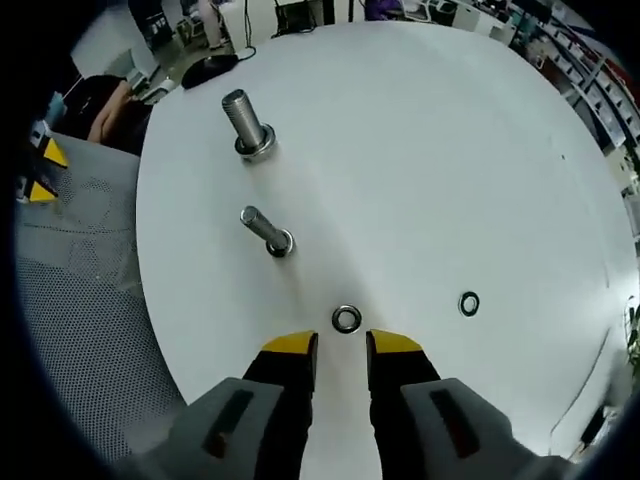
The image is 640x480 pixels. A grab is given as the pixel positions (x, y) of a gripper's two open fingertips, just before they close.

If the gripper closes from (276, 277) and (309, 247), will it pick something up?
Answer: No

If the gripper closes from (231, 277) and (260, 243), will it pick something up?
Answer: No

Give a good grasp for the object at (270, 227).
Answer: [[253, 247], [285, 219]]

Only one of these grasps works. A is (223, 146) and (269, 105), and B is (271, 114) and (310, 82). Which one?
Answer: A

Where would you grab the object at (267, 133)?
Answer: [[215, 151], [276, 101]]

